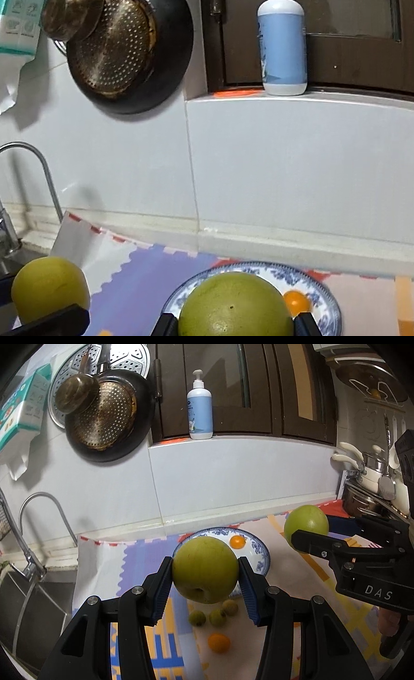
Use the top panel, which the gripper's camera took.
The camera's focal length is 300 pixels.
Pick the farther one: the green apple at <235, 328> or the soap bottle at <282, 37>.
The soap bottle.
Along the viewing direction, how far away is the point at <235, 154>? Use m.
0.405 metres.
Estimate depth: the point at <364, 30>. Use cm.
35.4 centimetres.
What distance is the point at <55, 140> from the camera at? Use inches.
21.4 inches.
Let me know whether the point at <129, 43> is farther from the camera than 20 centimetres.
Yes.
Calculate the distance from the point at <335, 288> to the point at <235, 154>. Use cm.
22.8 centimetres.
